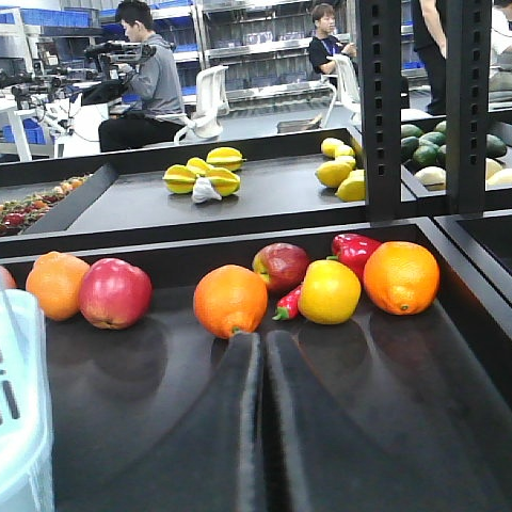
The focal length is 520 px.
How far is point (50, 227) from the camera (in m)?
1.09
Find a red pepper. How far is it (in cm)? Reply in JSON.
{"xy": [288, 304], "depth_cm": 68.3}
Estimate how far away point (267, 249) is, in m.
0.74
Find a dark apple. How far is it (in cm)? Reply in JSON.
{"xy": [281, 264], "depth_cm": 72.1}
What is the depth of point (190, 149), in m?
1.53
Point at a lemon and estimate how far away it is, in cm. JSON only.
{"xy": [331, 287], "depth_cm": 63.3}
